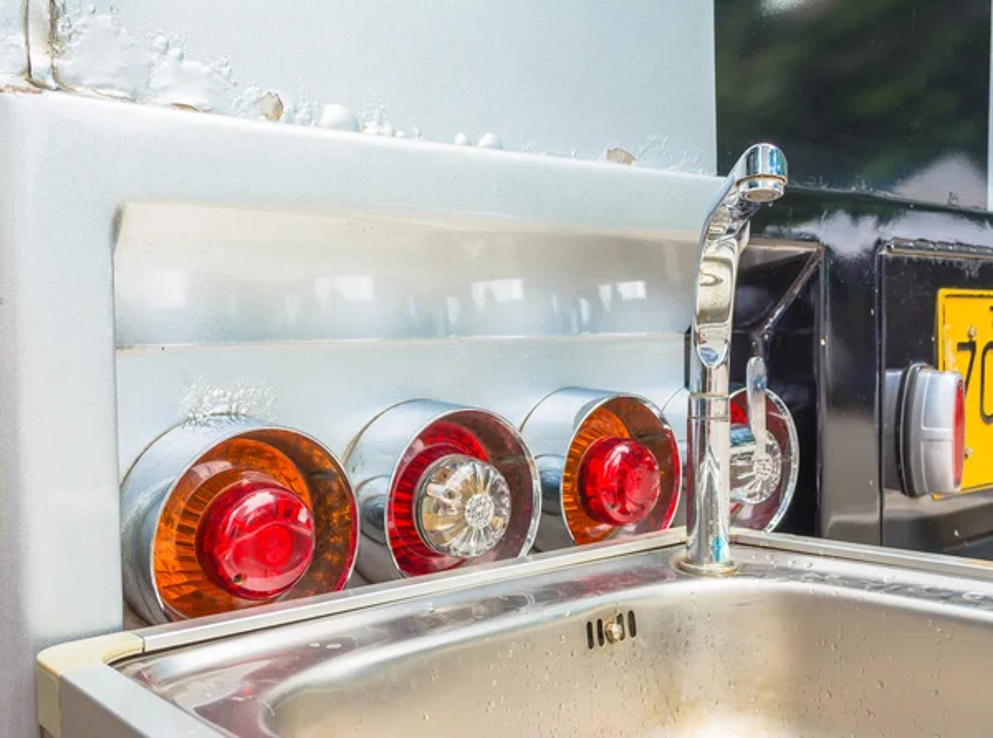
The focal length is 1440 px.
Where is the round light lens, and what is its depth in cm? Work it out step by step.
Location: (255, 538)
Edges: (234, 594), (277, 484)
Apparent span = √((277 - 234)² + (594 - 484)²) = 118 px
True span ≈ 7.4 cm
Distance from the camera = focal length × true span / apparent span = 1440 × 7.4 / 118 = 90.3 cm
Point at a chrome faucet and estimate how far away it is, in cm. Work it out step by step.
Location: (717, 359)
Edges: (700, 571), (747, 151)
Apparent span = √((747 - 700)² + (571 - 151)²) = 423 px
True span ≈ 28.9 cm
Distance from the camera = focal length × true span / apparent span = 1440 × 28.9 / 423 = 98.4 cm
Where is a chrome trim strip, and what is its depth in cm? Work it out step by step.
Location: (394, 593)
Edges: (141, 637), (682, 533)
Apparent span = √((682 - 141)² + (637 - 533)²) = 551 px
True span ≈ 34.2 cm
Distance from the camera = focal length × true span / apparent span = 1440 × 34.2 / 551 = 89.4 cm
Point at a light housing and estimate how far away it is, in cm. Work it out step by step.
Location: (234, 520)
Edges: (121, 541), (354, 498)
Apparent span = √((354 - 121)² + (541 - 498)²) = 237 px
True span ≈ 15.1 cm
Distance from the camera = focal length × true span / apparent span = 1440 × 15.1 / 237 = 91.7 cm
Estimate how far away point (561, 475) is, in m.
1.125
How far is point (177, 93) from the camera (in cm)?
93.0
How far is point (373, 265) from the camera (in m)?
1.041
